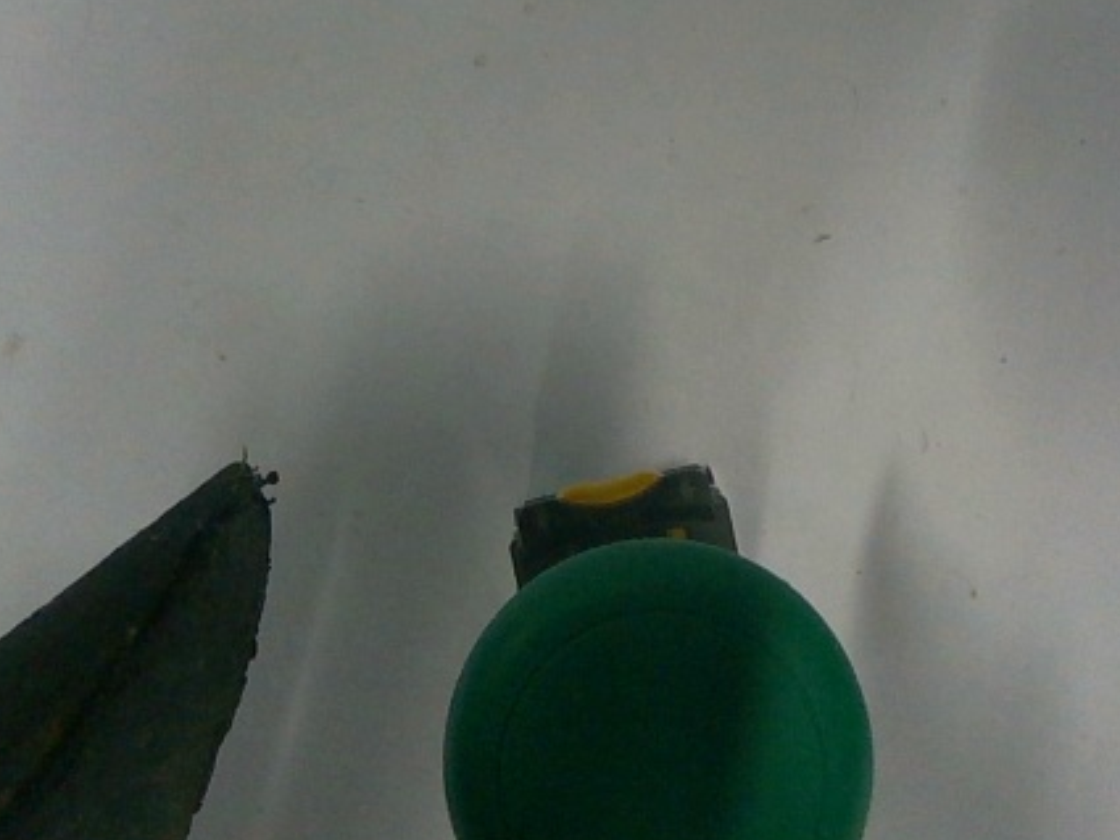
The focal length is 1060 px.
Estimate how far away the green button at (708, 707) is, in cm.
9.2
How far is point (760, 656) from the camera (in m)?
0.090
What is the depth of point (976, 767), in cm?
16.4
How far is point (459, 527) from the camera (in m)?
0.167
